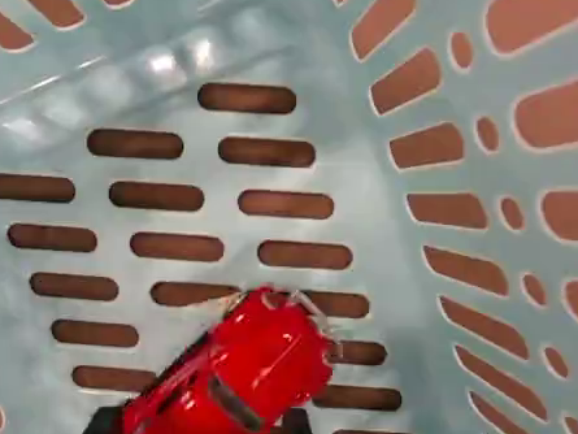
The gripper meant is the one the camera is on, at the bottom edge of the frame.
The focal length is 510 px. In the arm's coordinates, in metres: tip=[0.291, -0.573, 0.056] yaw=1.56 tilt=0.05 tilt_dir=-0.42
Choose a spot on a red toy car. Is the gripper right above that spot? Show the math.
Red toy car: at (229, 393)
Where the gripper would land: (208, 408)
Offset right in the picture ~ 0.007 m
Offset up in the picture ~ 0.006 m
Picture right, in the arm's axes = (cos(yaw), sin(yaw)) = (cos(1.56), sin(1.56)) = (0.011, 1.000)
Picture up, in the arm's axes = (-sin(yaw), cos(yaw)) = (-1.000, 0.011)
Move = offset right * picture right + offset up * picture up = 0.007 * (0.011, 1.000) + 0.006 * (-1.000, 0.011) = (-0.006, 0.007) m
New position = tip + move = (0.291, -0.573) + (-0.006, 0.007) = (0.285, -0.566) m
Distance to move = sqrt((-0.006)**2 + 0.007**2) = 0.009 m
Lined up (within 0.02 m)? 0.009 < 0.02, so yes
